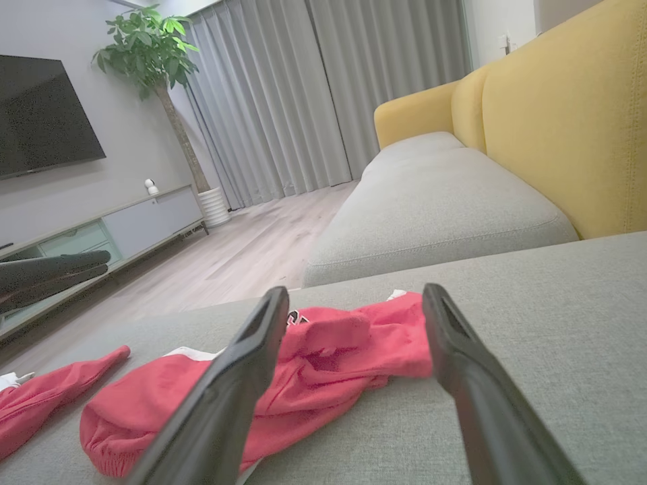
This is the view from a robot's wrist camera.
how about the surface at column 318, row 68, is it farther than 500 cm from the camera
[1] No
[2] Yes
1
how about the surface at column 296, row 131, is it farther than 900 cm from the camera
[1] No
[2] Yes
1
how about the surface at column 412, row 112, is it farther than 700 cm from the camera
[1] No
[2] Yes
1
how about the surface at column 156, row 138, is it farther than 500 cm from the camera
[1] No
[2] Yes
1
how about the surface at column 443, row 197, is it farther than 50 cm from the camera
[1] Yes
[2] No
1
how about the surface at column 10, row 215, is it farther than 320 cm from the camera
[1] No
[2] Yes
1
